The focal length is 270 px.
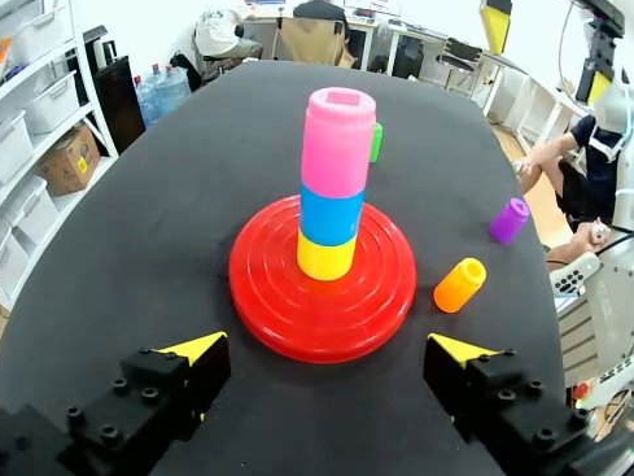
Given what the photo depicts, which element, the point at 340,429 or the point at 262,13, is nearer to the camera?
the point at 340,429

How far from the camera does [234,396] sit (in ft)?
0.59

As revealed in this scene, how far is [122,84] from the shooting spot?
46.34 inches

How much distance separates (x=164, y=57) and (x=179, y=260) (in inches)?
97.44

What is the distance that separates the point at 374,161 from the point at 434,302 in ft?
0.72

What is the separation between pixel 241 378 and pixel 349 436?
9.6 cm

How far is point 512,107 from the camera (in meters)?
2.15

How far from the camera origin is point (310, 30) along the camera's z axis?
1486mm

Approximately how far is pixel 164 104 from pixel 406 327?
2125 millimetres

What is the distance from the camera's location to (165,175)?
334 millimetres

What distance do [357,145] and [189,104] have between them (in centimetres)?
50.1

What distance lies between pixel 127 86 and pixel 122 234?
1.67 meters

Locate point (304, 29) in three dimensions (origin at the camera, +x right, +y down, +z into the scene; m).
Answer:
(-0.104, -1.449, 1.491)

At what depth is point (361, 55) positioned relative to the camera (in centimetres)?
202.9

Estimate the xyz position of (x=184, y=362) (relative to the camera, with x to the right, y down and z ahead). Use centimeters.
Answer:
(-4.1, 3.8, 7.1)

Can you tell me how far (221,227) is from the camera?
284 mm

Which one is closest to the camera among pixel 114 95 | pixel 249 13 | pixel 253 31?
pixel 114 95

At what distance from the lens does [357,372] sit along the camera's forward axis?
0.654 ft

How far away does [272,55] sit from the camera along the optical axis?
1934 millimetres

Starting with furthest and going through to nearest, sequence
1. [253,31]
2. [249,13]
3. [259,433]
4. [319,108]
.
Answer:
[253,31]
[249,13]
[259,433]
[319,108]

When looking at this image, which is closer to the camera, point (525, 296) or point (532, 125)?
point (525, 296)

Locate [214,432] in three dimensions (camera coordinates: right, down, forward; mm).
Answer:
(-80, 149, 159)

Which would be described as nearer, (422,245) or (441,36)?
(422,245)
